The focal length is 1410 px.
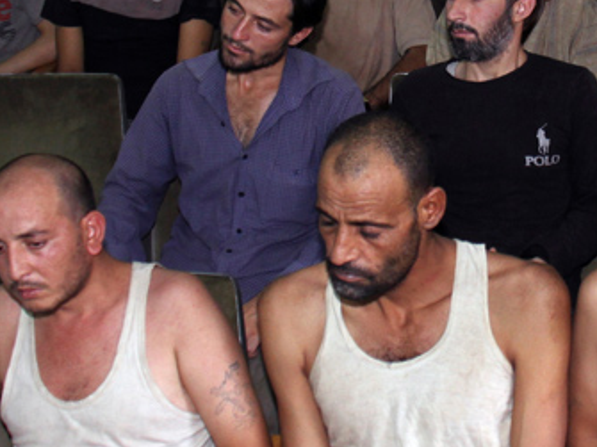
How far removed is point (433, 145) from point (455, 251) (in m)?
0.67

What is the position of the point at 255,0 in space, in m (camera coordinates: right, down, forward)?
(-0.09, -0.47, 2.99)

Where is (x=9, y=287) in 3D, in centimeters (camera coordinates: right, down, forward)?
(-46, 10, 236)

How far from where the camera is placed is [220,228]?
3047 mm

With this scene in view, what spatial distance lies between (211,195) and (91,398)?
83cm

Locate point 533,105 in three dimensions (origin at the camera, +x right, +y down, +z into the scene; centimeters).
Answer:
(49, -24, 289)

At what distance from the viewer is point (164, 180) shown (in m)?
3.12

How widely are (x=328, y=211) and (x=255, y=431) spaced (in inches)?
15.2

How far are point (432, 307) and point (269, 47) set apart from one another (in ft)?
3.06

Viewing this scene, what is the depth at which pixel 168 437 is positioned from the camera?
2351 millimetres

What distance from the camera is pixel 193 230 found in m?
3.12

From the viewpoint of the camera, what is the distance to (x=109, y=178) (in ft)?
10.2

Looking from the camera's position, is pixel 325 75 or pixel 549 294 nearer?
pixel 549 294

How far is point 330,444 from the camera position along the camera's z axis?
231 cm

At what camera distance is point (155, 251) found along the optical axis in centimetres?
336

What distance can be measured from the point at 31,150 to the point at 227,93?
2.05 ft

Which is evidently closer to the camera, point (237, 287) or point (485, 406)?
point (485, 406)

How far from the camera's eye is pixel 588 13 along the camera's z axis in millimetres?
3410

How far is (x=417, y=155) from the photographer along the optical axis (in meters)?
2.25

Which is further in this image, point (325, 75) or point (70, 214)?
point (325, 75)

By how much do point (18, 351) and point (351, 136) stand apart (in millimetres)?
664
